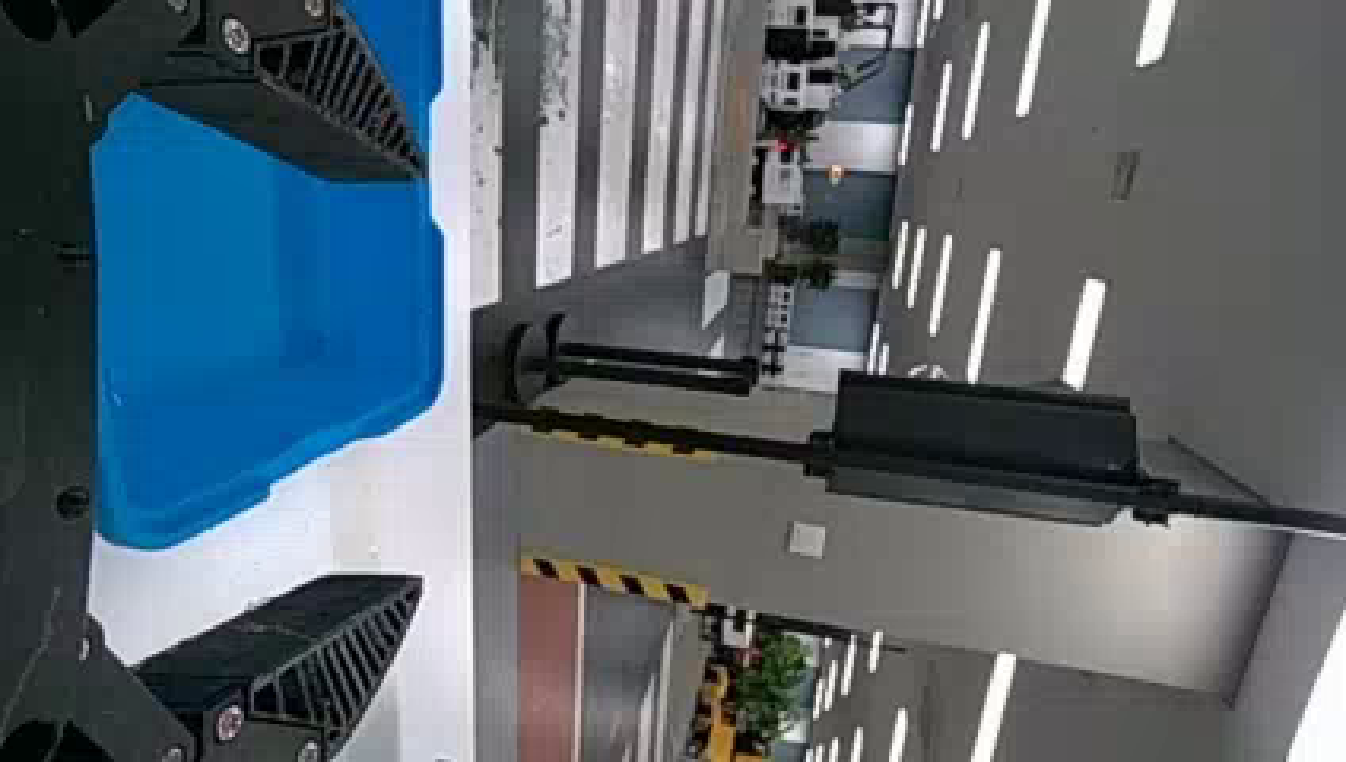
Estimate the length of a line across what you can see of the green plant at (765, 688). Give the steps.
True span: about 84.8 cm
Edges: (738, 683), (794, 694)
Span in the image = sqrt((794 - 738)^2 + (694 - 683)^2) = 57 px
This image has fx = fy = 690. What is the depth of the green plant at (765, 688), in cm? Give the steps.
Distance = focal length * true span / span in the image = 690 * 84.8 / 57 = 1026.5 cm
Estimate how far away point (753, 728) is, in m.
10.158
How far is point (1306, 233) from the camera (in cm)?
237.6
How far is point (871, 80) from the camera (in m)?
10.797
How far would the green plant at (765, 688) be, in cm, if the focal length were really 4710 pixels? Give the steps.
Distance = focal length * true span / span in the image = 4710 * 84.8 / 57 = 7007.2 cm
